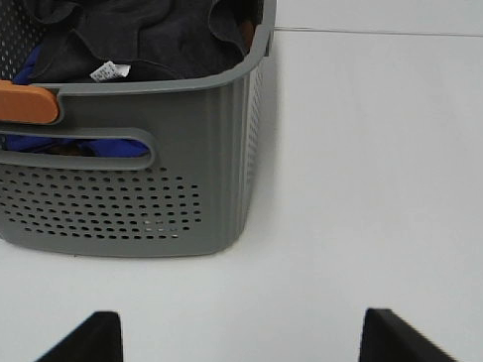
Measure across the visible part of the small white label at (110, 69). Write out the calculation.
Real span ≈ 3.8 cm
Edge pixels: (90, 74), (130, 66)
Span in the image = √((130 − 90)² + (74 − 66)²) = 41 px
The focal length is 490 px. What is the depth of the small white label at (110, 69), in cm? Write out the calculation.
Distance from the camera = focal length × real span ÷ span in the image = 490 × 3.8 ÷ 41 = 45.4 cm
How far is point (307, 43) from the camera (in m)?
0.671
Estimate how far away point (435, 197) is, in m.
0.485
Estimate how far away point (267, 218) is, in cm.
46.4
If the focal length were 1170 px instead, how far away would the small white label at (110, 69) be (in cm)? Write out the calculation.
Distance from the camera = focal length × real span ÷ span in the image = 1170 × 3.8 ÷ 41 = 108.4 cm
